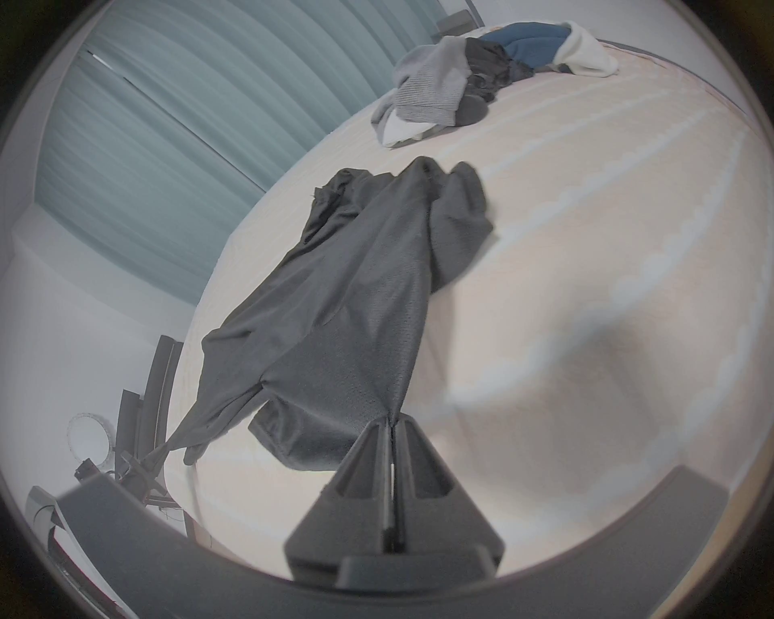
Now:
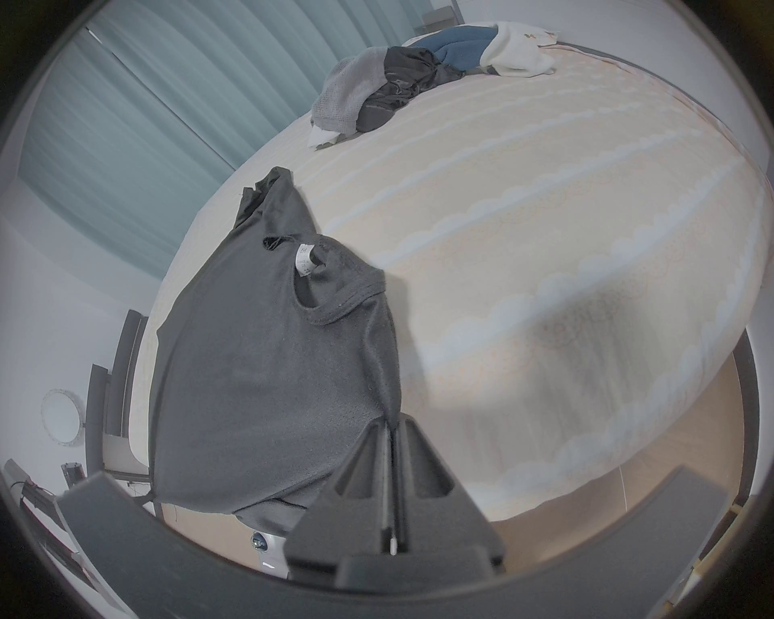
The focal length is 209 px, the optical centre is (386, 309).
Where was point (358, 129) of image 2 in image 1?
[456, 122]
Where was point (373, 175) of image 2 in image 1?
[532, 171]
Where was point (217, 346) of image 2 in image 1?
[323, 424]
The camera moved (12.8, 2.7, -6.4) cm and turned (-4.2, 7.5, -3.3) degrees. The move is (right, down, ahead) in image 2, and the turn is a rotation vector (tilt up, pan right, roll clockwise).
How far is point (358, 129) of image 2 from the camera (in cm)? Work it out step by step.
In image 1: (456, 122)
Lens distortion: too large to triangulate
Depth ≈ 27.8 cm
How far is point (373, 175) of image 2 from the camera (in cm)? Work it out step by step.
In image 1: (532, 171)
Lens distortion: too large to triangulate
Depth ≈ 20.6 cm
